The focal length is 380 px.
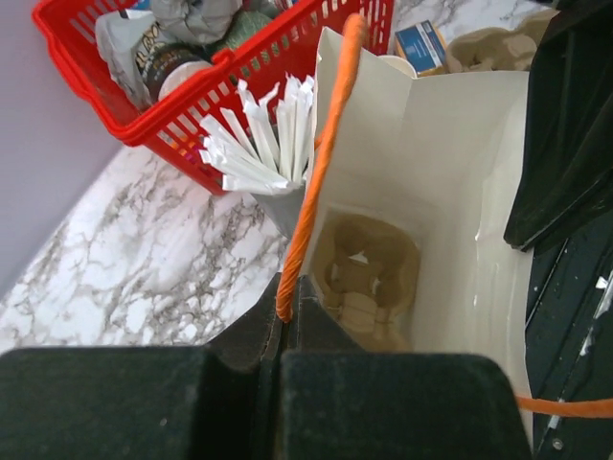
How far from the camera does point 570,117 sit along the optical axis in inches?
5.17

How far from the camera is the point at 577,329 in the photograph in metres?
0.46

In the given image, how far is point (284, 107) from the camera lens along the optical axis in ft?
1.36

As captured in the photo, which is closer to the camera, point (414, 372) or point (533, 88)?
point (414, 372)

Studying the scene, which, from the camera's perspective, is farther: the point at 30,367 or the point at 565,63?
the point at 565,63

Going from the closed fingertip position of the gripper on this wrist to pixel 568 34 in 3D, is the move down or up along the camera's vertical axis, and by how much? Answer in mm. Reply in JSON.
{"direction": "up", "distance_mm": 88}

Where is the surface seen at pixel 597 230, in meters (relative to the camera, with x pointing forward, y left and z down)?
(0.497, -0.386, -0.006)

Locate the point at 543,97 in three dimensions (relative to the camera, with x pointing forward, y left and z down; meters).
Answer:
(0.145, -0.092, -0.054)

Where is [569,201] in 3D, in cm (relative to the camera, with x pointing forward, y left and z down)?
(12.9, -9.0, -1.1)

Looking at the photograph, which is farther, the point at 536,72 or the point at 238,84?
the point at 238,84

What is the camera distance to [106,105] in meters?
0.43

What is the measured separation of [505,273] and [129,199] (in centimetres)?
66.0

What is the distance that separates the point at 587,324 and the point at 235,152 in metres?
0.48

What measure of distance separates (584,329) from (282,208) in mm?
404

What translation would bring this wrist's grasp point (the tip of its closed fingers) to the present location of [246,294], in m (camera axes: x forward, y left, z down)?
(0.418, 0.088, 0.072)

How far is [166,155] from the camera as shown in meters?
0.48

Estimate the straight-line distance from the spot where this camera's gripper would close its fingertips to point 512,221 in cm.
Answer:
9.4

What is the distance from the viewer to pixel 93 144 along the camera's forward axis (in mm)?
684

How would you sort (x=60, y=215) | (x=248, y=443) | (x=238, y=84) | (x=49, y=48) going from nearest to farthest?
(x=248, y=443) → (x=238, y=84) → (x=49, y=48) → (x=60, y=215)

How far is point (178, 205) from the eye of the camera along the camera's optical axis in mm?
650

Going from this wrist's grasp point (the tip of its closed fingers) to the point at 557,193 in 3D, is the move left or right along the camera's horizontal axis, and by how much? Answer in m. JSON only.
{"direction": "right", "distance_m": 0.093}

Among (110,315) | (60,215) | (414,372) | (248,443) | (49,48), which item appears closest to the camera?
(414,372)

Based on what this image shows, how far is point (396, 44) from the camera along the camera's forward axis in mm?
639

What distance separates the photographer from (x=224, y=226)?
616mm

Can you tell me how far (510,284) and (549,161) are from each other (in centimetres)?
5.3

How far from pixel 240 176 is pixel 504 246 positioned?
0.942ft

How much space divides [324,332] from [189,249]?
0.56 m
